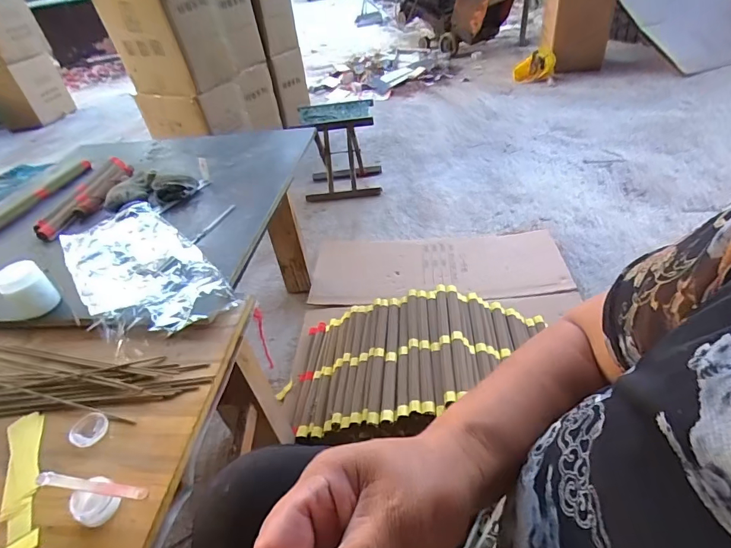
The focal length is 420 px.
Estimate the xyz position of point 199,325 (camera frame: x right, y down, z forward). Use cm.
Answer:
(-22.1, 6.9, 56.1)

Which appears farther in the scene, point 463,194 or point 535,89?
point 535,89

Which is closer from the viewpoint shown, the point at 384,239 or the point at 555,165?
the point at 384,239

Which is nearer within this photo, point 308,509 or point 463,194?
point 308,509

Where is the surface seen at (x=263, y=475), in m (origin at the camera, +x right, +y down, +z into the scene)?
(-0.092, 0.181, 0.377)

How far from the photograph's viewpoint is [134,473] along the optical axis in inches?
16.50

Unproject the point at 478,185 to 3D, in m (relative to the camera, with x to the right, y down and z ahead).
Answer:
(0.420, -0.328, 1.564)

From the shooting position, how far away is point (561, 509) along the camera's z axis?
18.3 cm

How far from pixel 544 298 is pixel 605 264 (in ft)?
0.832

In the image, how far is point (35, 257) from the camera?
753 mm

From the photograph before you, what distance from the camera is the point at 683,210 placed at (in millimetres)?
1297

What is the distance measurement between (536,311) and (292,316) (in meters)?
0.631

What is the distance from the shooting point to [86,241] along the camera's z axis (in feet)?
2.337

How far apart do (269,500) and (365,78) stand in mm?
2720

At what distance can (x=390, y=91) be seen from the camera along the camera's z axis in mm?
2519

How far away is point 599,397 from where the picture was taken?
228 millimetres

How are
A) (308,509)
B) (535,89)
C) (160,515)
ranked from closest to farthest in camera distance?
(308,509), (160,515), (535,89)

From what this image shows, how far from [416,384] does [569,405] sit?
0.571 m

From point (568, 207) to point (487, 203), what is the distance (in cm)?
26.0

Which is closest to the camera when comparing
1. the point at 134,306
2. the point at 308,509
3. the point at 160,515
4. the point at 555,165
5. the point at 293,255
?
the point at 308,509

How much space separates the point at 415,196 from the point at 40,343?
1.246m

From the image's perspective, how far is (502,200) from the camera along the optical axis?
1479mm

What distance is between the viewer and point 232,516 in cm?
35.4
